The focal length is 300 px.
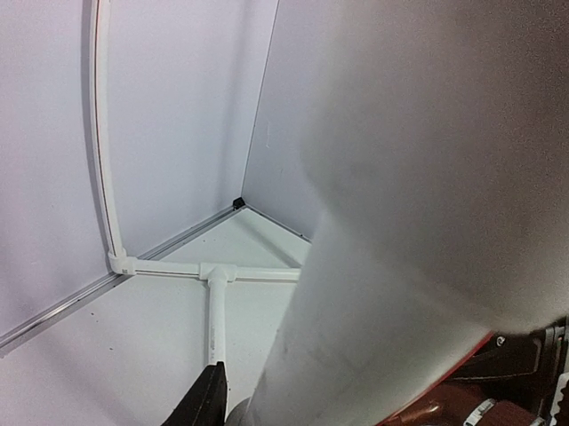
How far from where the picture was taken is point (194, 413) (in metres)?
0.062

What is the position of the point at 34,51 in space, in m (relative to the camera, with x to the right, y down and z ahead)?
(-0.289, -0.185, 0.246)

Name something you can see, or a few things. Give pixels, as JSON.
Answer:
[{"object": "blurred white mass", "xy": [400, 223]}, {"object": "brown faucet", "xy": [436, 413]}]

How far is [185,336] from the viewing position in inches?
16.33

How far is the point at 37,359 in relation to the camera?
307 millimetres

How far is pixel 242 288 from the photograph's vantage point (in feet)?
1.684

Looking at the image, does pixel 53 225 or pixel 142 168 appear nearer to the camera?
pixel 53 225

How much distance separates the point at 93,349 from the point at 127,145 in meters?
0.324

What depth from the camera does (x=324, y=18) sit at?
0.516m

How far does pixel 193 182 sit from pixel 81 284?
314 mm

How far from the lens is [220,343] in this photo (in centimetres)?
40.5

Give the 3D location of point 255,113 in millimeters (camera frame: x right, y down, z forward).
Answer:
(-52, -228, 707)

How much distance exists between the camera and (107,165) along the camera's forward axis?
1.348ft

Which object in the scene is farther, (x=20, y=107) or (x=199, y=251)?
(x=199, y=251)

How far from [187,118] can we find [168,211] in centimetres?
19.2

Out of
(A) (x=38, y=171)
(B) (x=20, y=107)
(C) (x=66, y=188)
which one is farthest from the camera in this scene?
(C) (x=66, y=188)

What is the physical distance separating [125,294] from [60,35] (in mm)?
400

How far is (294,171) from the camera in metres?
0.705
